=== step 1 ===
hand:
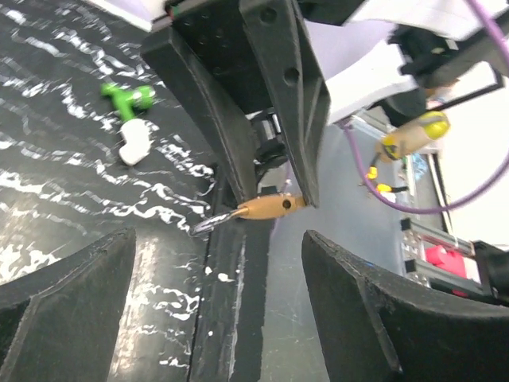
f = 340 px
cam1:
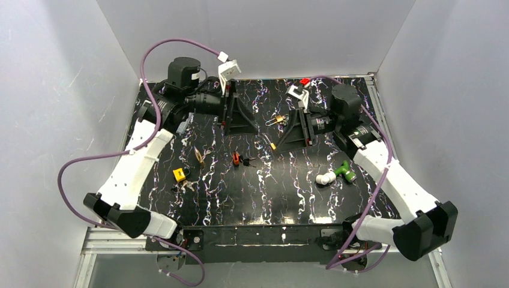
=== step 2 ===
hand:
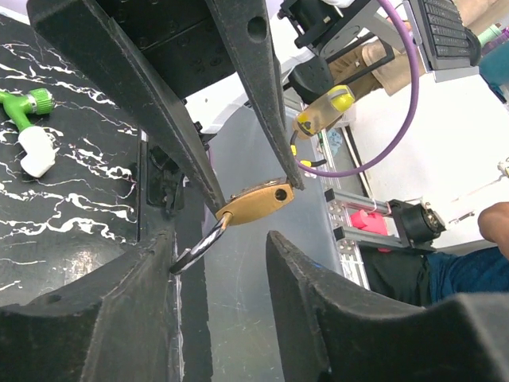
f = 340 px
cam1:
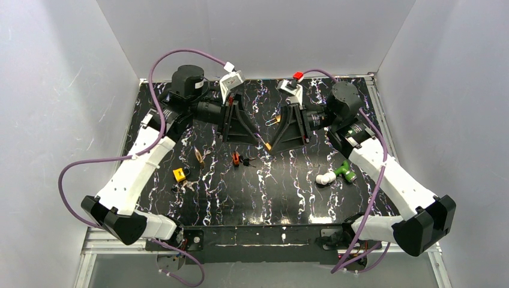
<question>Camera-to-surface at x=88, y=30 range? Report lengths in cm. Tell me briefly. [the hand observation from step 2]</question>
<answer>Roughly 11.4 cm from the viewpoint.</answer>
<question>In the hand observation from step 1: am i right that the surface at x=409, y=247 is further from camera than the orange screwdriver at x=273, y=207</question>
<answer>yes</answer>
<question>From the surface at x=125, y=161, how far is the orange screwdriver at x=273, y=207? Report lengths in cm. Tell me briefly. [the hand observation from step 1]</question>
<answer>40.1 cm or so.</answer>
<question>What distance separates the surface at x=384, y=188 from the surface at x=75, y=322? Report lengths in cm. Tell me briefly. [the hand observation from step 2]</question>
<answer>My estimate is 270.0 cm.</answer>
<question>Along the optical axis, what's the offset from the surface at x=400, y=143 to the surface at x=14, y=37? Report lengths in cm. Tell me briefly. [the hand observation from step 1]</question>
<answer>Something like -39.4 cm.</answer>
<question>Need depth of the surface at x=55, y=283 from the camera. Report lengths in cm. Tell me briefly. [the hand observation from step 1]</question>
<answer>I'd say 8.0 cm.</answer>
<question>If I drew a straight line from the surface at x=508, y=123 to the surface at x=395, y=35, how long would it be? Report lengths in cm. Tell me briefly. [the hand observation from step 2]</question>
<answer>Approximately 171.9 cm.</answer>
